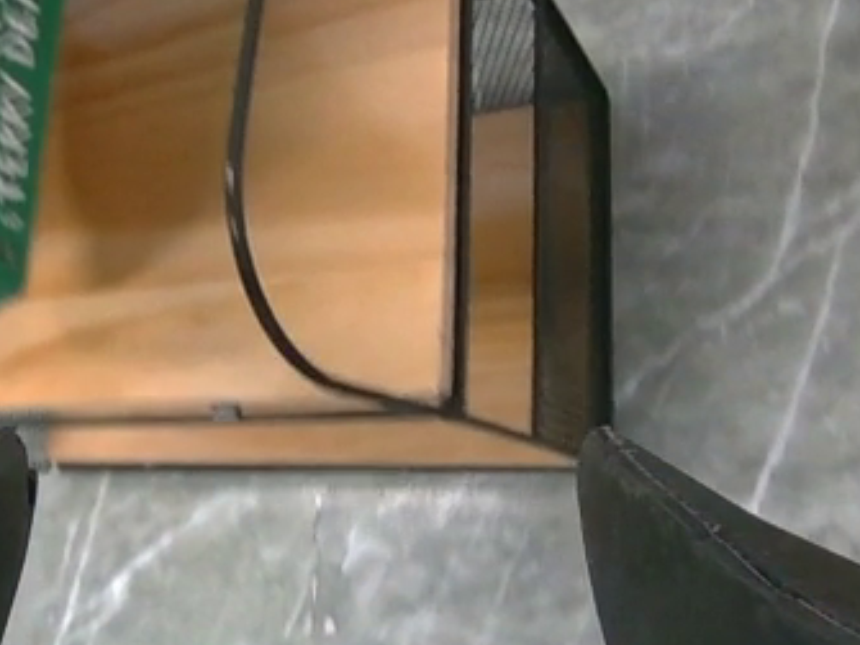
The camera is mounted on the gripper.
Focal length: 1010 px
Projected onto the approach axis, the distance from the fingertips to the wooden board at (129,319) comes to 4.7 inches.
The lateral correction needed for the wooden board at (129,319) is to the left.
